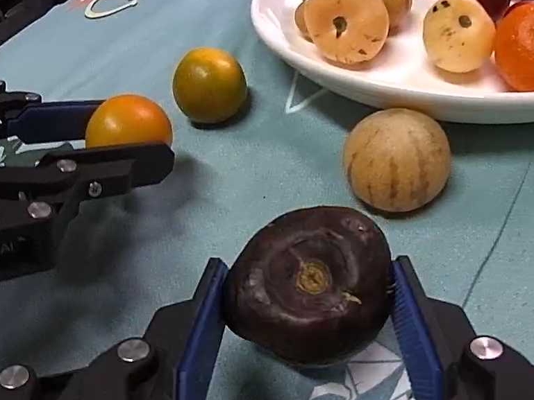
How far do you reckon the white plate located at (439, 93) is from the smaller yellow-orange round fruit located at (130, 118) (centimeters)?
About 12.0 cm apart.
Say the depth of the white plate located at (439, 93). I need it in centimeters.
The white plate located at (439, 93) sits about 15.3 cm away.
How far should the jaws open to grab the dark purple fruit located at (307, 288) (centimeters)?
About 4.3 cm.
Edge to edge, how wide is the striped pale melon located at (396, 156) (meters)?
0.040 m wide.
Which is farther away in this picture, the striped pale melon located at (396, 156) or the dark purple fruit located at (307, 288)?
Probably the striped pale melon.
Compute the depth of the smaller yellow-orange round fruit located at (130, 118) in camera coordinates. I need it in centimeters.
About 15.9 cm.
